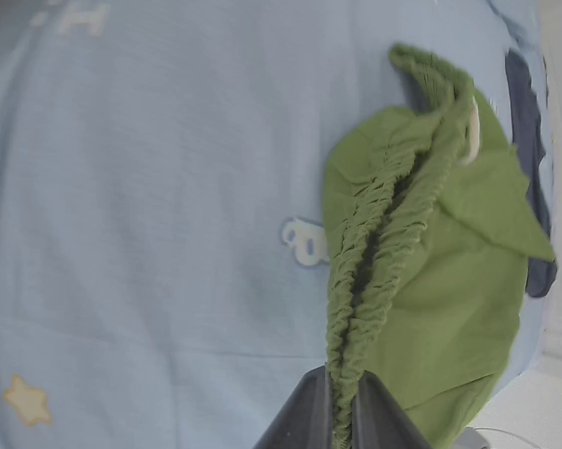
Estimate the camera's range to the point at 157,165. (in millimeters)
152 millimeters
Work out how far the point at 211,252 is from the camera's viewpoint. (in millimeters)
165 millimeters
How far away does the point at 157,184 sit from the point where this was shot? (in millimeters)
152 millimeters
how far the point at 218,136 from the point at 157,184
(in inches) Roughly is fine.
2 inches
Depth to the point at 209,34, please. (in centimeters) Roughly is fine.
16 centimeters
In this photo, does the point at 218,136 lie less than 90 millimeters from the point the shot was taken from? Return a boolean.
false
